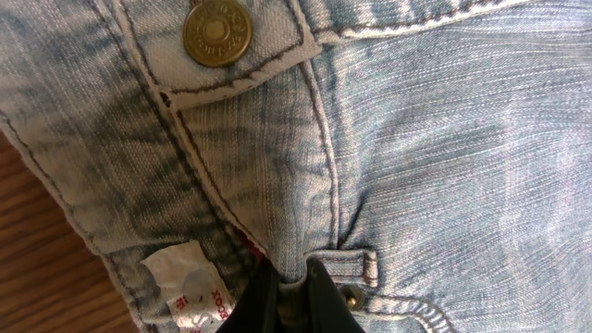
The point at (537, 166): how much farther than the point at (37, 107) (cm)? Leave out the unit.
3.5
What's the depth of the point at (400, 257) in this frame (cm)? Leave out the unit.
10.1
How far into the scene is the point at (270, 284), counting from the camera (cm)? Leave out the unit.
7.5
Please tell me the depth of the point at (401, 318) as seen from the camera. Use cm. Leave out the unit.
10.6
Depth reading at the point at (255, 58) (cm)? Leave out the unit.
7.7
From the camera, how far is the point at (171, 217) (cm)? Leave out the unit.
8.8
